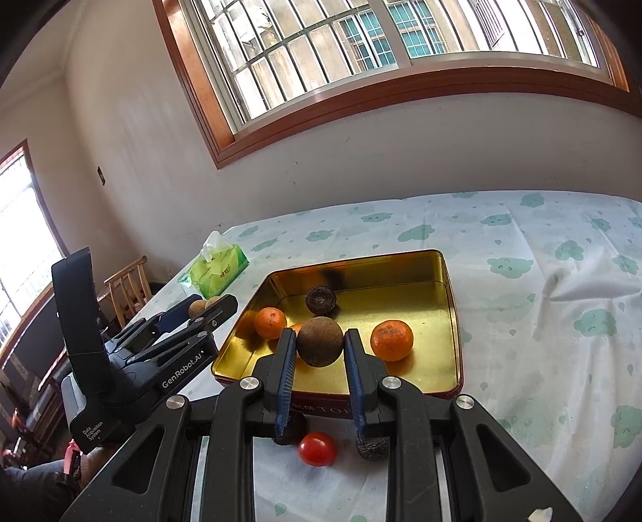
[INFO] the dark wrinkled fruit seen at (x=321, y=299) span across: 4 cm.
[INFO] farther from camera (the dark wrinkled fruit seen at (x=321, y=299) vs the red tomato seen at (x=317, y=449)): The dark wrinkled fruit.
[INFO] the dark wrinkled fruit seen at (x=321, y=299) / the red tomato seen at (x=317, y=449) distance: 18 cm.
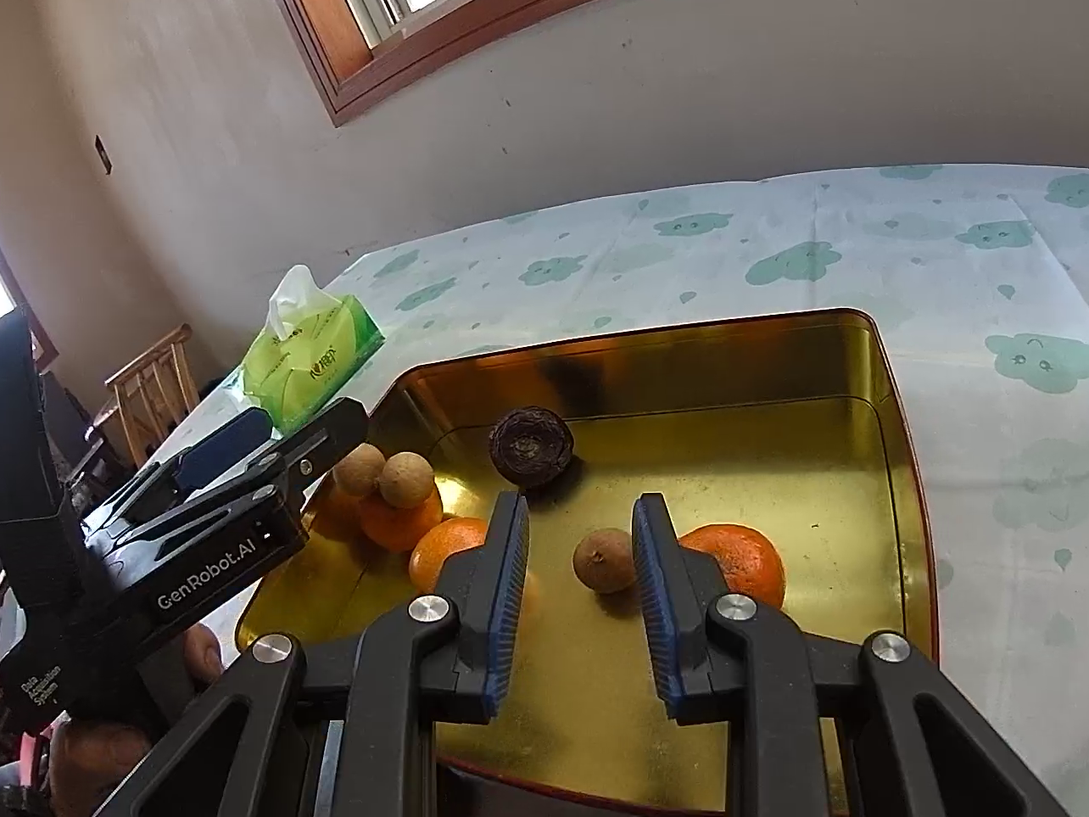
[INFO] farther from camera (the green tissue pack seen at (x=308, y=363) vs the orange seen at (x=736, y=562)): The green tissue pack.
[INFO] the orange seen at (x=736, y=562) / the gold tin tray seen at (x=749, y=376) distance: 10 cm.
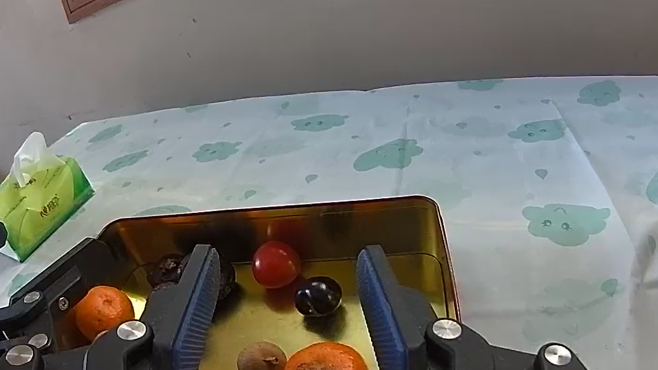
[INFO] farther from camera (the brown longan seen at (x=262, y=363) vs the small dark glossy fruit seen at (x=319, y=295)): The small dark glossy fruit.
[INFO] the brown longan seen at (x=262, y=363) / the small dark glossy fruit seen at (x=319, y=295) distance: 5 cm.
